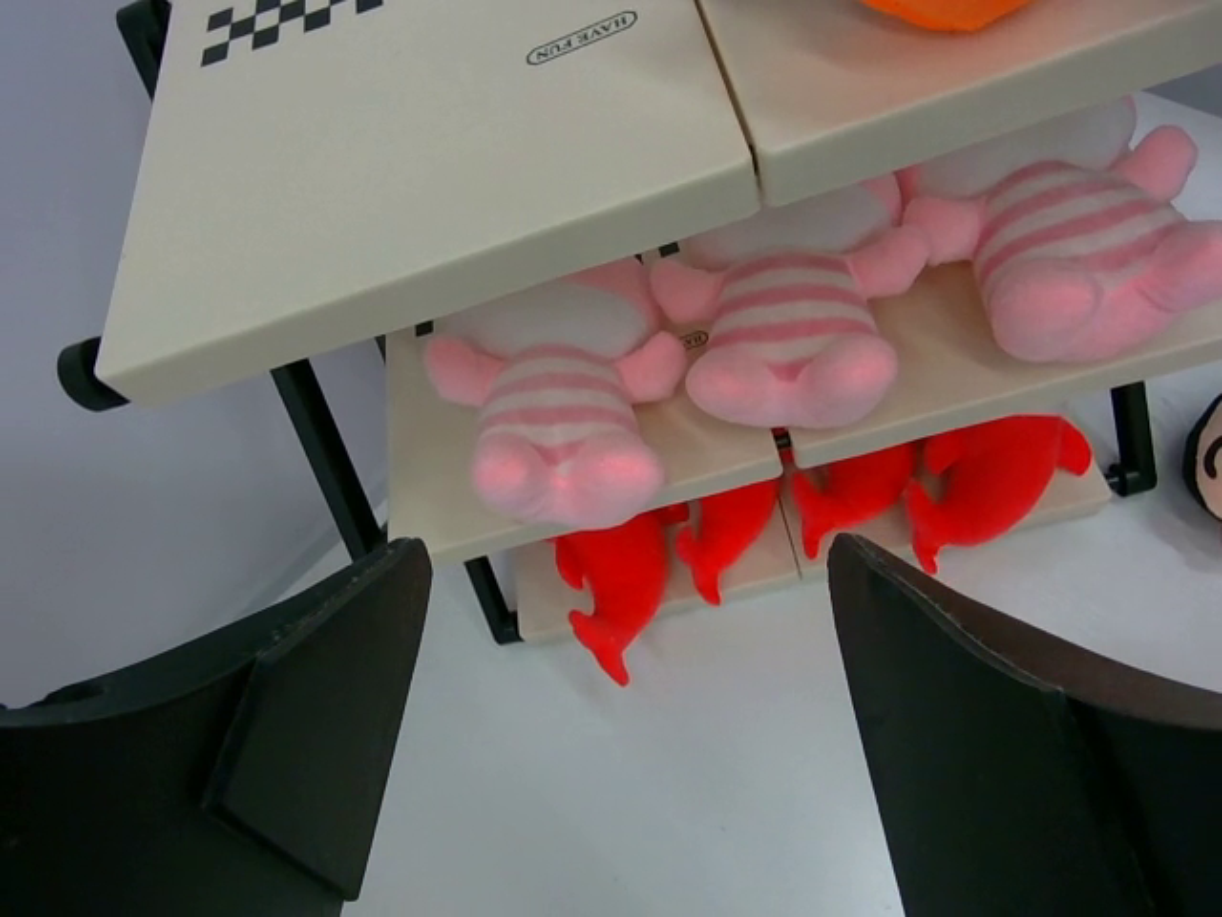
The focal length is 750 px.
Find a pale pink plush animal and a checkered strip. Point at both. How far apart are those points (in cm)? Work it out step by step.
Pale pink plush animal: pixel (787, 277), depth: about 35.8 cm
Checkered strip: pixel (264, 29), depth: about 32.1 cm
Difference in the image plane: about 25.6 cm
Depth difference = 35.8 - 32.1 = 3.7 cm
Total distance = sqrt(difference in the image plane^2 + depth difference^2) = sqrt(25.6^2 + 3.7^2) = 25.9 cm
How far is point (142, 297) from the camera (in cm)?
26.1
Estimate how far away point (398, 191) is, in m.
0.25
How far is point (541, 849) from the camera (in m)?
0.56
